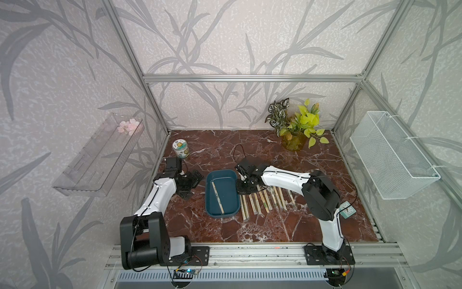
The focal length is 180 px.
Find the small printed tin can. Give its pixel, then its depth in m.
(180, 146), 1.035 m
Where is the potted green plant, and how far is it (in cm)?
(293, 131), 98.8 cm
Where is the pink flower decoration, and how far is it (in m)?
(130, 126), 0.773 m
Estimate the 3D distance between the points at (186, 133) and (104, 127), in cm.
52.9
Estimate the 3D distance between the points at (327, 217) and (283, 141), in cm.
66.3
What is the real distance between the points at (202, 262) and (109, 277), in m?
0.372
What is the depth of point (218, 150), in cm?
112.2
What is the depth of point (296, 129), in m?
0.985
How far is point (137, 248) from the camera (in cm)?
42.3
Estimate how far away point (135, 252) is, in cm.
41.8
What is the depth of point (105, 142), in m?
0.736
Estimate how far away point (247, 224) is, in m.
0.839
